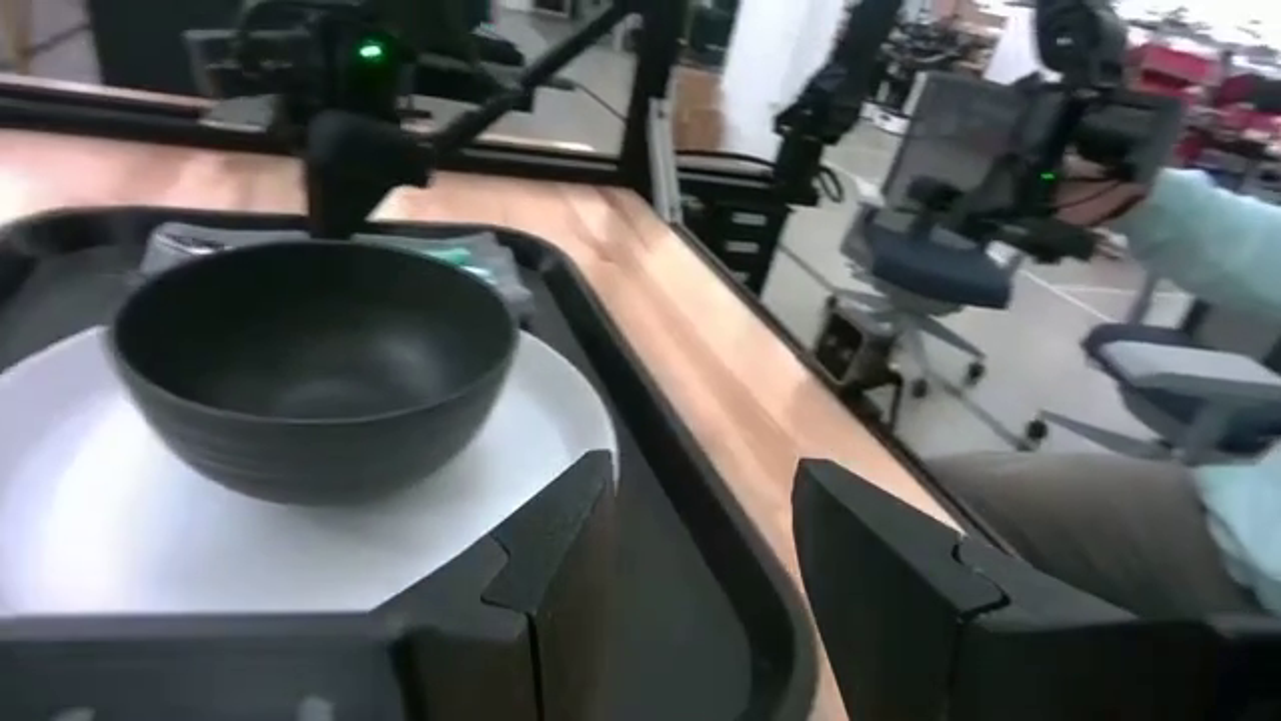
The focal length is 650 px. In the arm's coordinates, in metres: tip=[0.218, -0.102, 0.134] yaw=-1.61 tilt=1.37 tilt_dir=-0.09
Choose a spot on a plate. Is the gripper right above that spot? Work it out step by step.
Plate: pixel (131, 539)
Where the gripper would land: below the image
Offset right in the image ≈ -0.177 m
Offset up in the image ≈ 0.088 m
Image right, in the arm's axes = (cos(yaw), sin(yaw)) = (cos(-1.61), sin(-1.61)) = (-0.039, -0.999)
Image up, in the arm's axes = (-sin(yaw), cos(yaw)) = (0.999, -0.039)
Move = offset right · image right + offset up · image up = -0.177 · (-0.039, -0.999) + 0.088 · (0.999, -0.039) = (0.095, 0.173) m
Target = tip + move = (0.218, -0.102) + (0.095, 0.173) = (0.313, 0.071) m
Length of the move = √(0.095² + 0.173²) = 0.197 m
Lined up (within 0.02 m)? 0.197 ≥ 0.02, so no
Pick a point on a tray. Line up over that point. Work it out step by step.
Tray: pixel (709, 647)
Where the gripper would land: below the image
Offset right in the image ≈ 0.053 m
Offset up in the image ≈ 0.085 m
Image right, in the arm's axes = (cos(yaw), sin(yaw)) = (cos(-1.61), sin(-1.61)) = (-0.039, -0.999)
Image up, in the arm's axes = (-sin(yaw), cos(yaw)) = (0.999, -0.039)
Move = offset right · image right + offset up · image up = 0.053 · (-0.039, -0.999) + 0.085 · (0.999, -0.039) = (0.083, -0.056) m
Target = tip + move = (0.218, -0.102) + (0.083, -0.056) = (0.301, -0.158) m
Length of the move = √(0.083² + (-0.056)²) = 0.100 m
Lined up before moving (within 0.02 m)? 0.100 ≥ 0.02, so no
